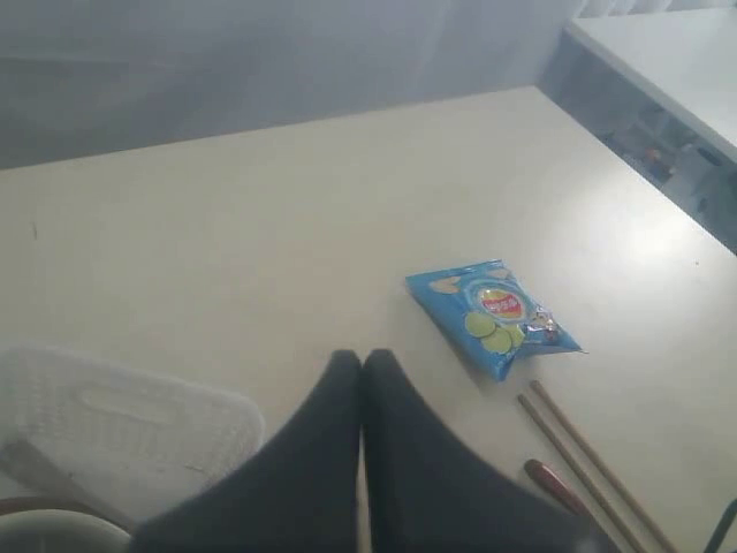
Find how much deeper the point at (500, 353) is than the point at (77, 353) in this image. 7.7 cm
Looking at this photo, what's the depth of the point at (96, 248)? 46.0 cm
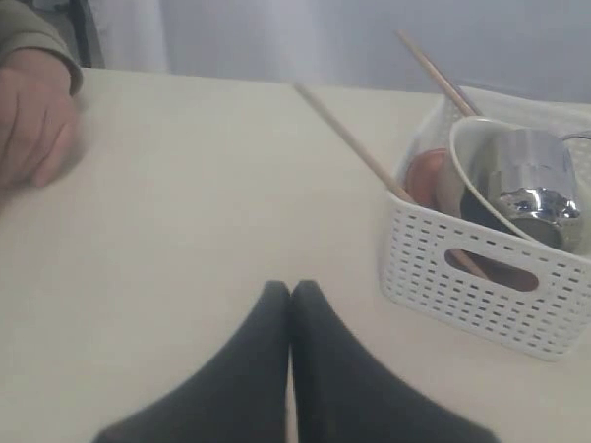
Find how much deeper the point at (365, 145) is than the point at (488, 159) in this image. 20.8 cm
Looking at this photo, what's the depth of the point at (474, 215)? 31.3 cm
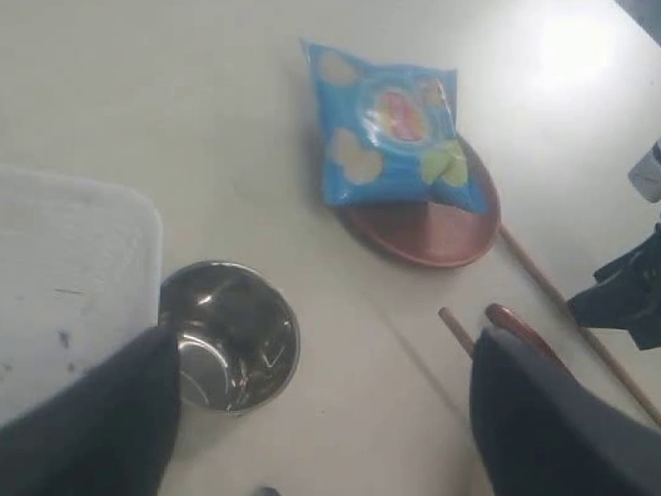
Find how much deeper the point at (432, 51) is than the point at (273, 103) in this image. 11.9 cm
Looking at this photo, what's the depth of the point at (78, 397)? 8.8 cm
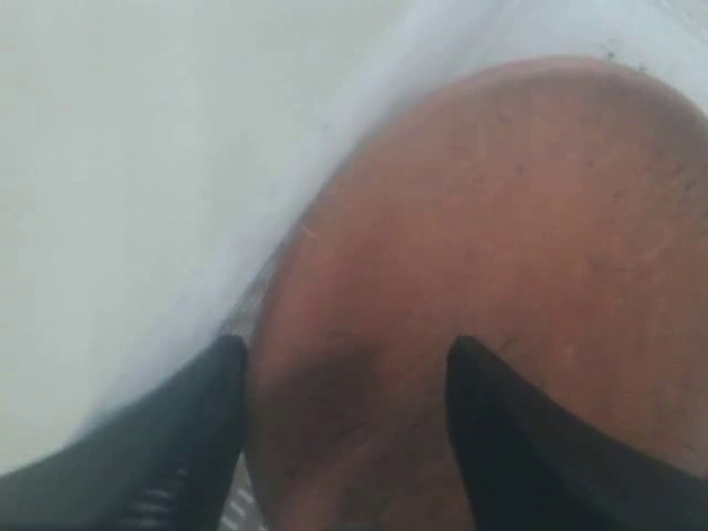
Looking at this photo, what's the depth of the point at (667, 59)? 17.9 cm
